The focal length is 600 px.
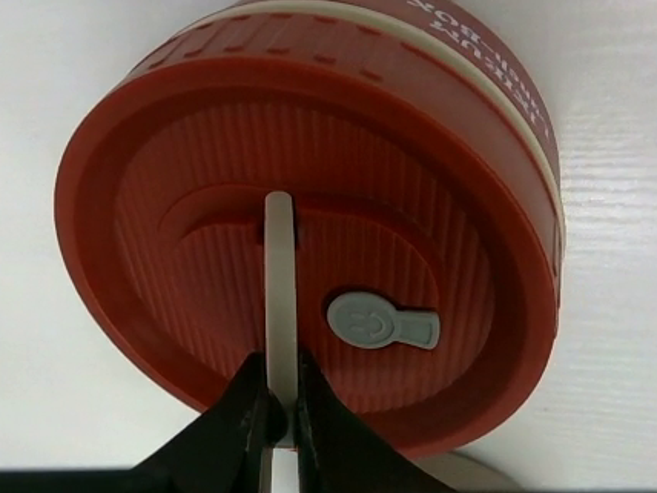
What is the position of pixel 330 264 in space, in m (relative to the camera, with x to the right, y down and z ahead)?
(0.000, 0.004, 0.124)

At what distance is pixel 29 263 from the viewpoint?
0.801 ft

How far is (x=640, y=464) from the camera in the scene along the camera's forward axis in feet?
0.699

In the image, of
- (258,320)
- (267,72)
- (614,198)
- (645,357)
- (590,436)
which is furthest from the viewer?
(590,436)

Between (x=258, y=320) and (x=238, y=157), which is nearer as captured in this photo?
(x=238, y=157)

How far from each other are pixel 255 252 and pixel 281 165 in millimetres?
22

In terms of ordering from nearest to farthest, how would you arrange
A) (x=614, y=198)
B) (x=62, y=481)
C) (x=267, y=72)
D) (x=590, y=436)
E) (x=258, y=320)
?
(x=62, y=481) → (x=267, y=72) → (x=258, y=320) → (x=614, y=198) → (x=590, y=436)

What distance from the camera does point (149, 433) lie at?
11.77 inches

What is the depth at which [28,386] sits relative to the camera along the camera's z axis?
306 mm

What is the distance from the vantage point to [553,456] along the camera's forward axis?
0.223 meters

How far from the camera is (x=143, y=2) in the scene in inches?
6.46

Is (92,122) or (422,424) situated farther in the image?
(422,424)

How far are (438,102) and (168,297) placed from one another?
8.1 cm

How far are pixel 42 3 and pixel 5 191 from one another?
82mm

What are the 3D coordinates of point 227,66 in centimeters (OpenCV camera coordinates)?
(-1.7, -3.0, 10.1)

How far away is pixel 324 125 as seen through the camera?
0.349 feet

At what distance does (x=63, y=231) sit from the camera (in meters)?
0.136

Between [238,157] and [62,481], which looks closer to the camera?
[62,481]

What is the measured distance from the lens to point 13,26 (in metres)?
0.179

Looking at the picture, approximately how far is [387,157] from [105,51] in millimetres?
111

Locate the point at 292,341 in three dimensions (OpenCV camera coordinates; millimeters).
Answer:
(-7, 19, 119)

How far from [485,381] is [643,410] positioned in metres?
0.097
